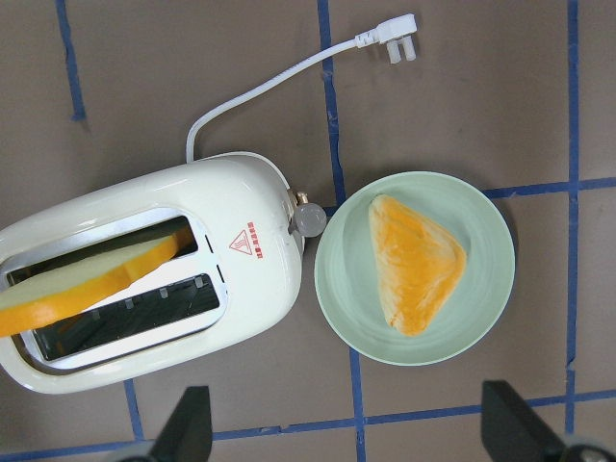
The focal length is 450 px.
Q: Of the knob at x=310, y=218 and the point at x=383, y=221, which lies nearer to the camera?
A: The knob at x=310, y=218
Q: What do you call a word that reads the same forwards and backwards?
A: It is called a palindrome.
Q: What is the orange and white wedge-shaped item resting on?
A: It is resting on the pale green plate.
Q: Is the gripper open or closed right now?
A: It's open.
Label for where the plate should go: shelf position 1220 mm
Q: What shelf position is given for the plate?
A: 1220 mm
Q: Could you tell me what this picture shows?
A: A white toaster with a slice of bread sticking out of it sits beside a pale green plate holding an orange and white wedge-shaped item, on a brown surface marked with blue lines.
